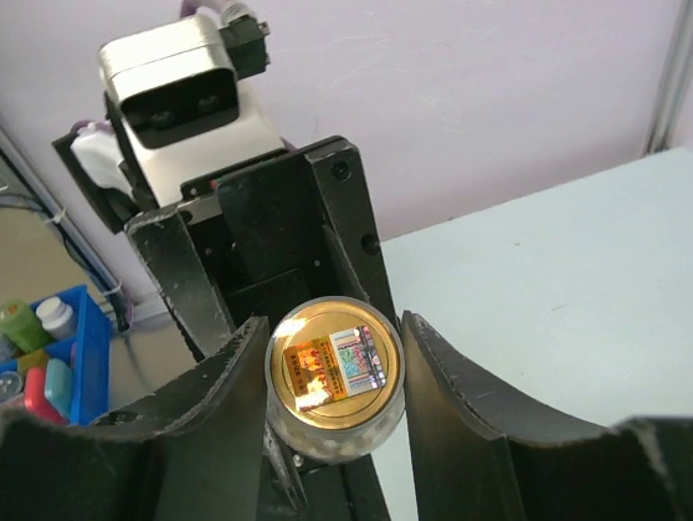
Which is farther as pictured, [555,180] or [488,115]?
[555,180]

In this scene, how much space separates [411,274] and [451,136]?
0.242 metres

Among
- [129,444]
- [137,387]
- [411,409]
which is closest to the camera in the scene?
[129,444]

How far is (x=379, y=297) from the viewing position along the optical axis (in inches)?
8.44

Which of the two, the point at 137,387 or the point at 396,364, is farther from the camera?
the point at 137,387

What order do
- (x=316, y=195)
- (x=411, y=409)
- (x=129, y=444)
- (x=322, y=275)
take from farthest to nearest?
1. (x=322, y=275)
2. (x=316, y=195)
3. (x=411, y=409)
4. (x=129, y=444)

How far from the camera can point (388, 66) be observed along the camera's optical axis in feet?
2.355

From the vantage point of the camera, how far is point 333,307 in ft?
0.486

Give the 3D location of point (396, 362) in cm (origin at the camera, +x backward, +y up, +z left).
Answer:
(-14.1, -3.0, -1.5)

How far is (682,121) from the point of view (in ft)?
2.839

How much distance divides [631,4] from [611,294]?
0.445 meters

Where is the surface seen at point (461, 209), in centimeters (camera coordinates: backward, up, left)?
(-92.2, 9.6, -21.6)

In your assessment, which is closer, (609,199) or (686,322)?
(686,322)

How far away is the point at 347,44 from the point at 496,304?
1.402 ft

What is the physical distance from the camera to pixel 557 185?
34.39 inches

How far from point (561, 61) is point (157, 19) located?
60.5cm

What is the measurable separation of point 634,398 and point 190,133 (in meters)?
0.587

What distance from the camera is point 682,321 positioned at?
0.628 meters

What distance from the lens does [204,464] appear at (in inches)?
2.91

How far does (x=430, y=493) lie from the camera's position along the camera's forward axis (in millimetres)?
102

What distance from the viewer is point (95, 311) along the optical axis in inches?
30.52

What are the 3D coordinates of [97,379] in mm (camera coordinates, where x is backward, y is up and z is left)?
(-689, -172, 360)

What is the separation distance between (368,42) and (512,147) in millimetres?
331
